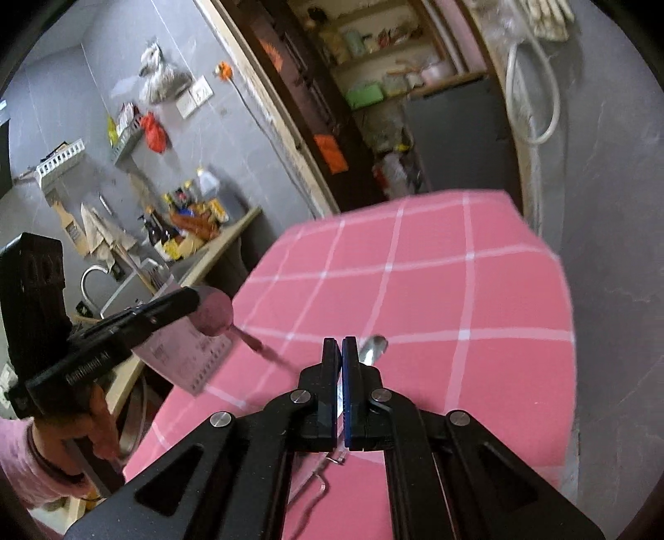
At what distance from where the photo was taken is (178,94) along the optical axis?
1.982ft

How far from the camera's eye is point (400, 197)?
63.78 inches

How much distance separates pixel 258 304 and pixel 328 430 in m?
0.351

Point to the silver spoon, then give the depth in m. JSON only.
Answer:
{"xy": [214, 314], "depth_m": 0.177}

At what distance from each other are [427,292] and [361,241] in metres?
0.150

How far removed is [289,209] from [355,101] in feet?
3.981

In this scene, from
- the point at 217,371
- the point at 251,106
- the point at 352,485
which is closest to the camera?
the point at 352,485

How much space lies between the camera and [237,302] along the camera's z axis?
434 millimetres

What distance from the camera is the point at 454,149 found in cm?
89.9

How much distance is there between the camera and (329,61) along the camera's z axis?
1.356 m

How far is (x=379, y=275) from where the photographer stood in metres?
0.310

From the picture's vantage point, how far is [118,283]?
79.1 centimetres

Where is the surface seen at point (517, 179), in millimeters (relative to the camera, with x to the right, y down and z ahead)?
(636, -350, 665)

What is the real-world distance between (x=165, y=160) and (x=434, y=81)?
1334 mm

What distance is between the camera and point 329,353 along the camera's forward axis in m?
0.105

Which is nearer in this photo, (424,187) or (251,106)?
(251,106)

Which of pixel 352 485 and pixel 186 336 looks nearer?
pixel 352 485

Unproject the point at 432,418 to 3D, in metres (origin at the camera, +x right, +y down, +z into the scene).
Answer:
(0.032, 0.045, 0.069)

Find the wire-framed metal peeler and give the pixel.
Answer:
(320,482)
